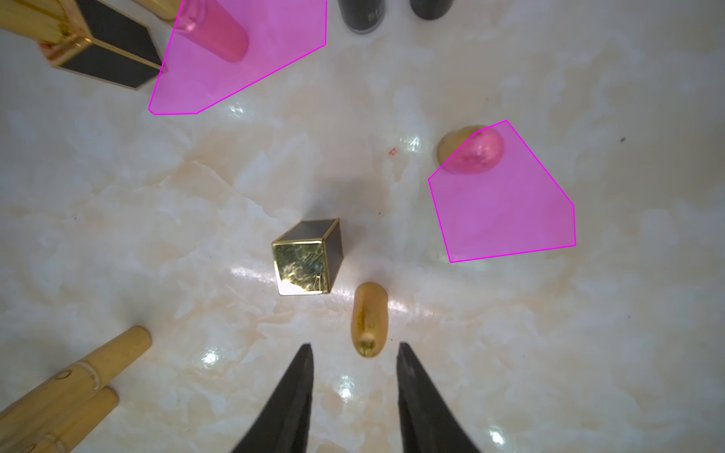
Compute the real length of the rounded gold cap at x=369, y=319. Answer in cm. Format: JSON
{"answer_cm": 3.8}
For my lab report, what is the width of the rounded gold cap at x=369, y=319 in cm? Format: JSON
{"answer_cm": 1.7}
